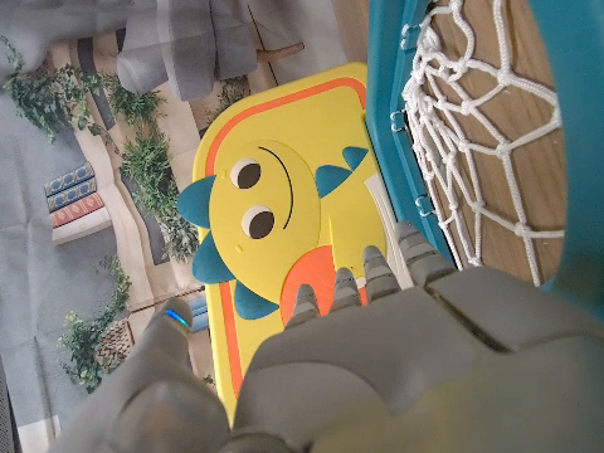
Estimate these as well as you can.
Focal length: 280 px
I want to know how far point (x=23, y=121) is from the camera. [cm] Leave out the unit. 64.7
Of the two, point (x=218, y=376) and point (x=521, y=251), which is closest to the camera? point (x=521, y=251)
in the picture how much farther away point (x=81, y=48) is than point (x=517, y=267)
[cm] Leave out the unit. 41.1
